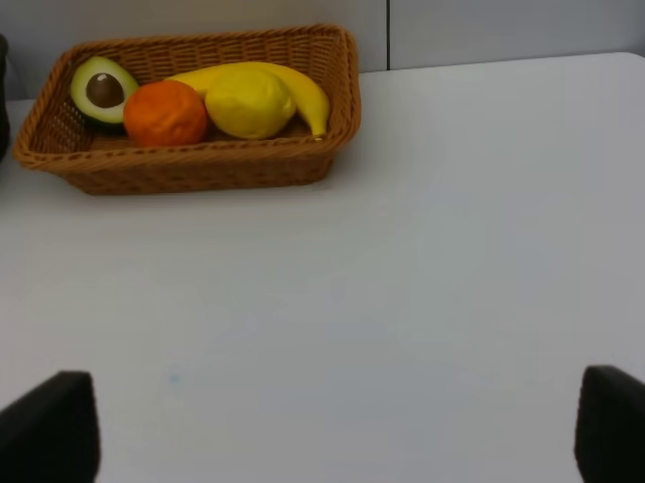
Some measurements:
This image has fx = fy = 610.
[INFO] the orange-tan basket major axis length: 11.7 in.
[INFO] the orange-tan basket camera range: 20.7 in.
